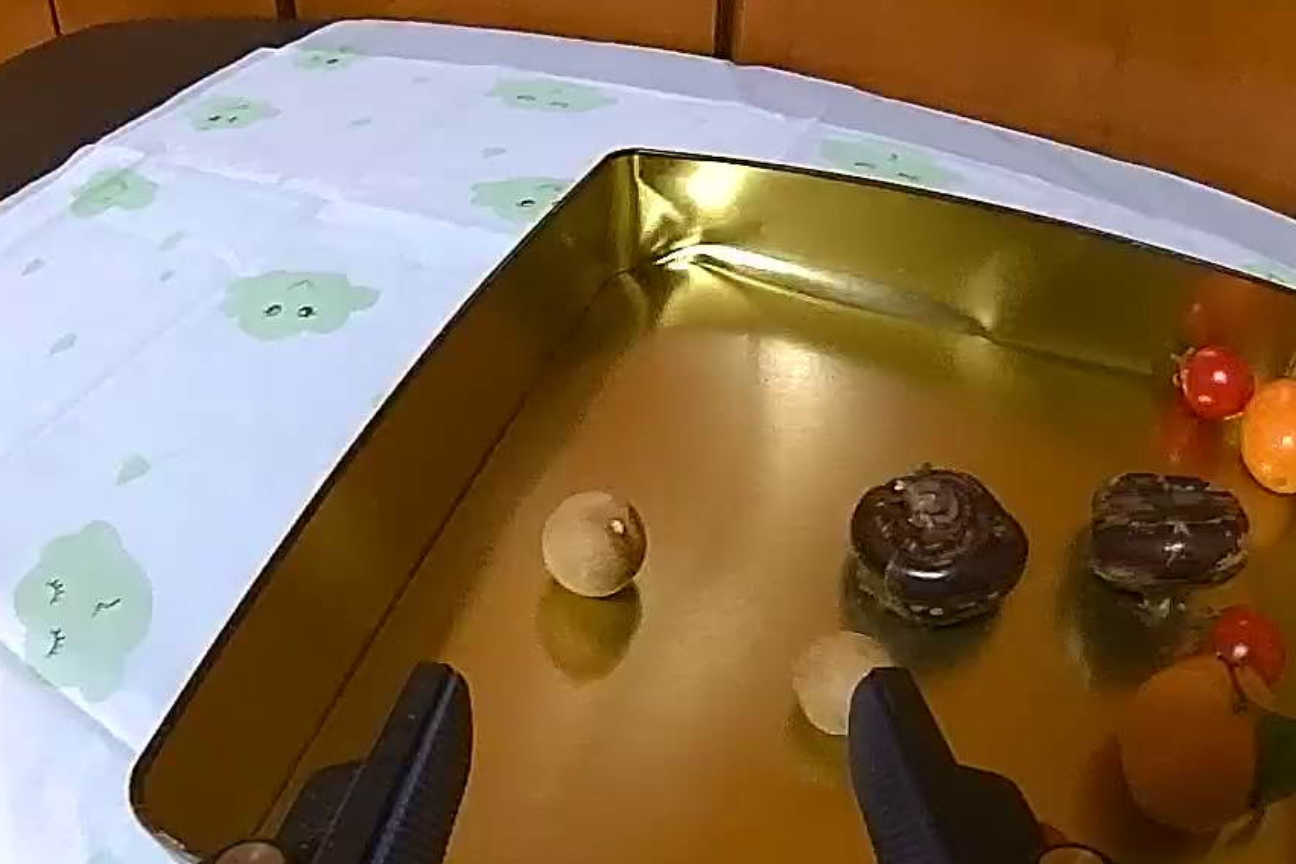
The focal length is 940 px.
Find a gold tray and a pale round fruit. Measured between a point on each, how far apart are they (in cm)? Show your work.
Gold tray: pixel (300, 597), depth ≈ 19.1 cm
Pale round fruit: pixel (828, 676), depth ≈ 20.1 cm
Difference across the image ≈ 11.7 cm
Depth difference = 20.1 - 19.1 = 1.0 cm
Total distance = √(difference across the image² + depth difference²) = √(11.7² + 1.0²) = 11.7 cm
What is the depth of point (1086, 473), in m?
0.281
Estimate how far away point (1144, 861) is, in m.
0.185
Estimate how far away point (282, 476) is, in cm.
27.7
